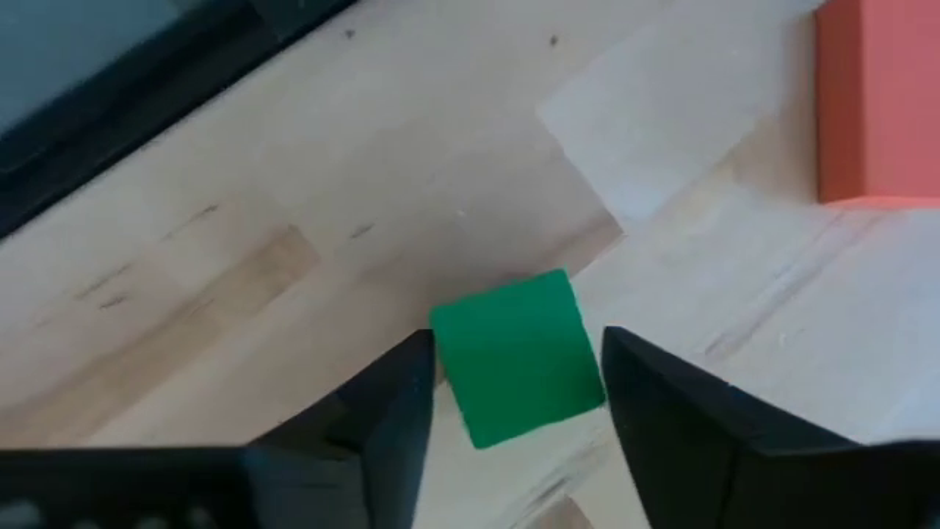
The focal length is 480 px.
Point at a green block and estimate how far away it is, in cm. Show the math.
Position in the image: (510, 337)
Opposite edges: (450, 381), (587, 336)
Apparent span = sqrt((587 - 450)**2 + (381 - 336)**2) = 144 px
Actual span ~ 2.9 cm
Distance from the camera = focal length * actual span / apparent span = 480 * 2.9 / 144 = 9.7 cm
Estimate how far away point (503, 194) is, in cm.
13.0
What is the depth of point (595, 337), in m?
0.130
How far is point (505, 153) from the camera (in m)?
0.131
